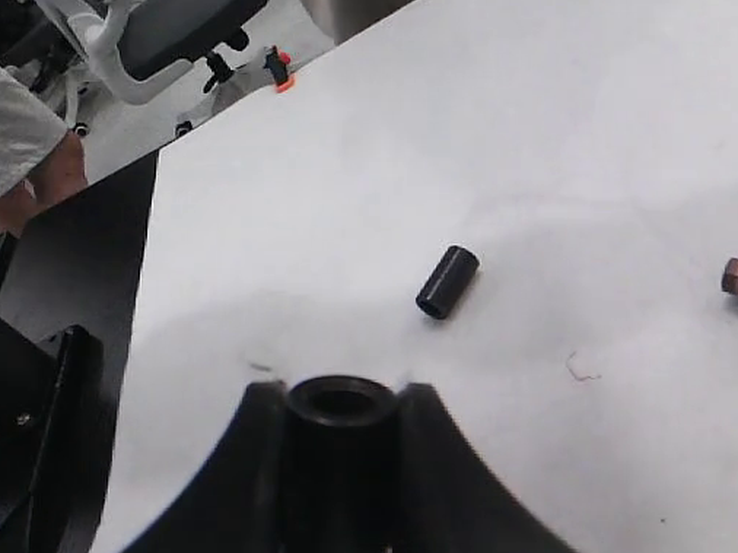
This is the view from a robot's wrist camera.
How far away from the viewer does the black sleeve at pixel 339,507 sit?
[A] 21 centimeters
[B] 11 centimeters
B
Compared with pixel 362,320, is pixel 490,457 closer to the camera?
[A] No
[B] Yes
B
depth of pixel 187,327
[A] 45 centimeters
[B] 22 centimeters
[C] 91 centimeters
A
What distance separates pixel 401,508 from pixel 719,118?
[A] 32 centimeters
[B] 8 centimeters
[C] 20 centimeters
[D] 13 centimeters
A
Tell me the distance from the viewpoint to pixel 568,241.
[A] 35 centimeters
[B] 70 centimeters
A
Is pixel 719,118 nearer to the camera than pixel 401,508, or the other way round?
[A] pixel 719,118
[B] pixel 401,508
B
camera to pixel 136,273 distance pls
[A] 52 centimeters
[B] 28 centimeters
A
